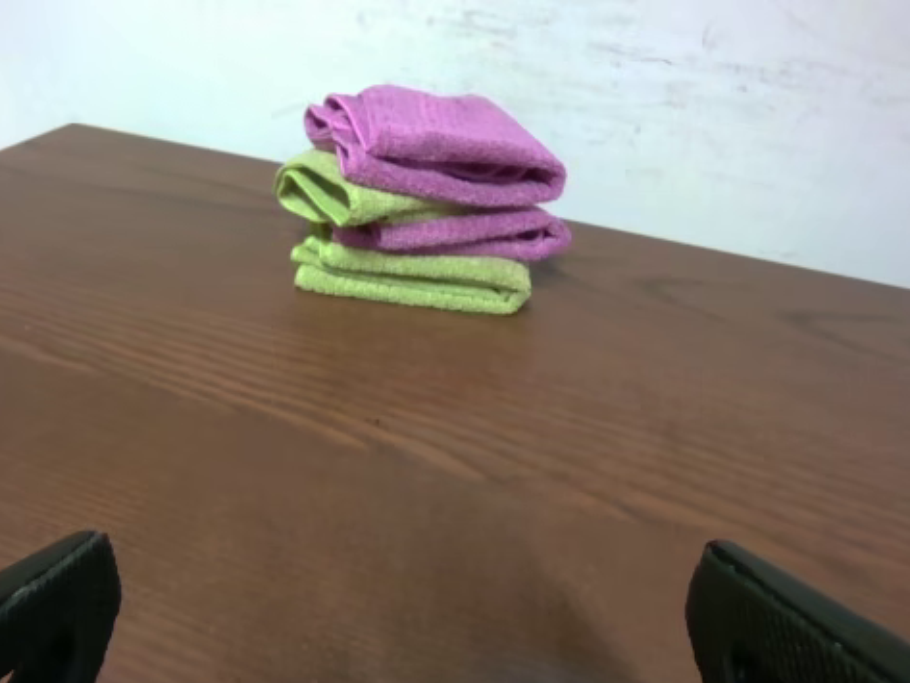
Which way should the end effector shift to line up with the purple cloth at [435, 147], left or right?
right
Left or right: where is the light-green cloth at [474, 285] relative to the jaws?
right
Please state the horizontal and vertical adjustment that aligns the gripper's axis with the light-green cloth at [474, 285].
right 50 millimeters and down 78 millimeters
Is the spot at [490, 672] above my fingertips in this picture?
no
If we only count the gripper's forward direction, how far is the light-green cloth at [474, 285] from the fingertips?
331 millimeters
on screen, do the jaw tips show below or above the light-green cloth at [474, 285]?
below
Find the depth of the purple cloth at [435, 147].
369 millimeters
